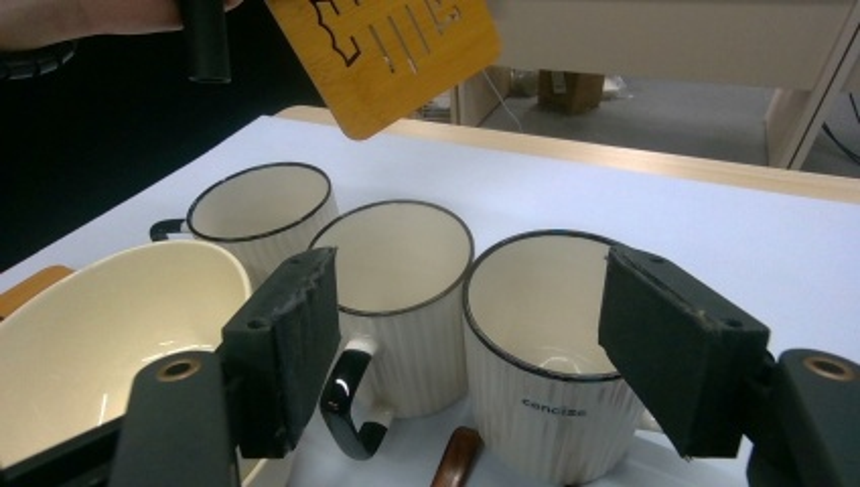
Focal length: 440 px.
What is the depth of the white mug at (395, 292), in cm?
24.6
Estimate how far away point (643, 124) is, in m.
1.919
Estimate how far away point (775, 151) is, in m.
1.527
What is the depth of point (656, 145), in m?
1.778
